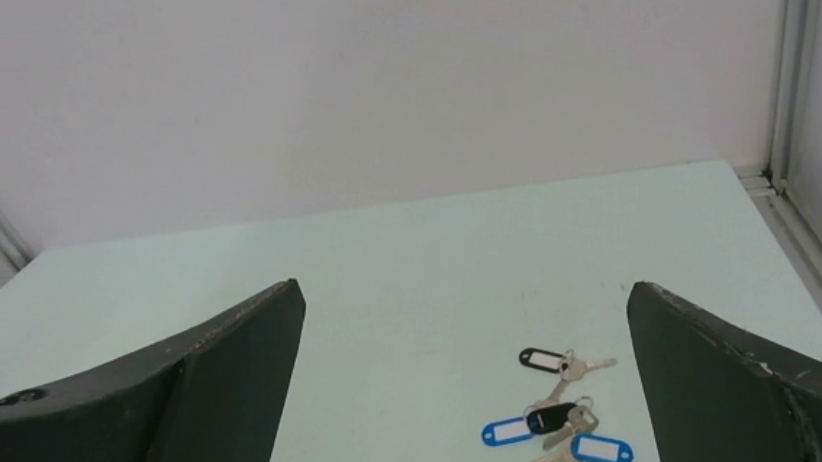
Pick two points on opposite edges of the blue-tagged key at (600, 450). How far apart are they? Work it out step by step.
Actual size ≈ 4.7 cm
Endpoints: (572, 445), (632, 456)
Size in pixels = sqrt((632 - 572)^2 + (456 - 445)^2) = 61 px
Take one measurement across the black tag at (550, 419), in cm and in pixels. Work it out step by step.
Actual size ≈ 3.6 cm
Endpoints: (527, 425), (567, 415)
Size in pixels = sqrt((567 - 527)^2 + (425 - 415)^2) = 41 px
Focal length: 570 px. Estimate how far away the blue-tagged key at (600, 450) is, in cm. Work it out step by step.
Depth = focal length * actual size / size in pixels = 570 * 4.7 / 61 = 43.9 cm
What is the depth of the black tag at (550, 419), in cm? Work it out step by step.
Depth = focal length * actual size / size in pixels = 570 * 3.6 / 41 = 50.0 cm
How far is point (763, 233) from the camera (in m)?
0.629
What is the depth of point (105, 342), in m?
0.698
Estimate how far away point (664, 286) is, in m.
0.592
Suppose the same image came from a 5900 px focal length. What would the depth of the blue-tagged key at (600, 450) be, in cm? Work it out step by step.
Depth = focal length * actual size / size in pixels = 5900 * 4.7 / 61 = 454.6 cm
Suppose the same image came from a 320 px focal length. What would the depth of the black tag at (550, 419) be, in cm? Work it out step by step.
Depth = focal length * actual size / size in pixels = 320 * 3.6 / 41 = 28.1 cm
